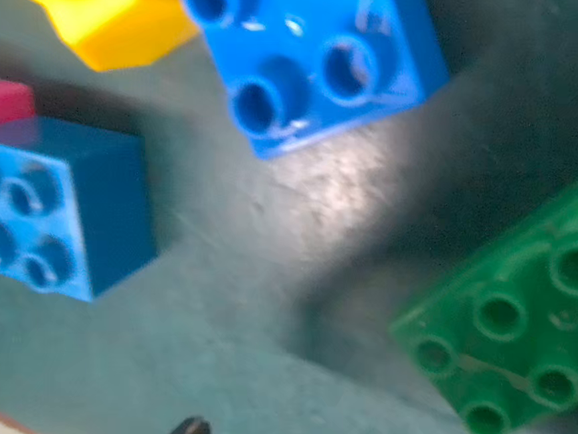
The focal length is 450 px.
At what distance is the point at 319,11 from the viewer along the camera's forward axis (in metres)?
0.065

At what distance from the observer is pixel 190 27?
0.093 metres

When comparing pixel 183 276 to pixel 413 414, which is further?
pixel 183 276

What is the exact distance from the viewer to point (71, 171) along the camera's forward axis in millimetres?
106

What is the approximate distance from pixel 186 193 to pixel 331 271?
4.1 cm

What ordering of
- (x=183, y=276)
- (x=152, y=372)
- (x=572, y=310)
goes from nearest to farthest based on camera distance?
(x=572, y=310) → (x=183, y=276) → (x=152, y=372)

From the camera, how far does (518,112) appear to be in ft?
0.242

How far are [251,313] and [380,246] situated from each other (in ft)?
0.138

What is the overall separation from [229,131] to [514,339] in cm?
7.3

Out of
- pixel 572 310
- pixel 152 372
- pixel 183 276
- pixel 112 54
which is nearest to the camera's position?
pixel 572 310

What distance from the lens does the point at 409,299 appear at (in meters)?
0.099

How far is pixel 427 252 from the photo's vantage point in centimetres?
9.2

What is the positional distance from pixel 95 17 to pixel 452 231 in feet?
0.230

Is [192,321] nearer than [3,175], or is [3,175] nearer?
[3,175]

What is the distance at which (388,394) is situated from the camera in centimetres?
11.1

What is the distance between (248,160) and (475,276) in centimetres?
5.7

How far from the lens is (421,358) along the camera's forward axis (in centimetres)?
8.3

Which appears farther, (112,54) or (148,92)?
(148,92)

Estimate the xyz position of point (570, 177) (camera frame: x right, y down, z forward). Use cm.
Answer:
(5.1, -0.7, 7.3)

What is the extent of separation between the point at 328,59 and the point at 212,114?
0.159ft

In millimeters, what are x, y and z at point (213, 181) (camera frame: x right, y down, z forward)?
(-16, -8, 114)

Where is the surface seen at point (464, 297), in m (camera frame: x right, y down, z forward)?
(0.032, 0.013, 0.076)

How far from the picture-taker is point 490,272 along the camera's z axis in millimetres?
72
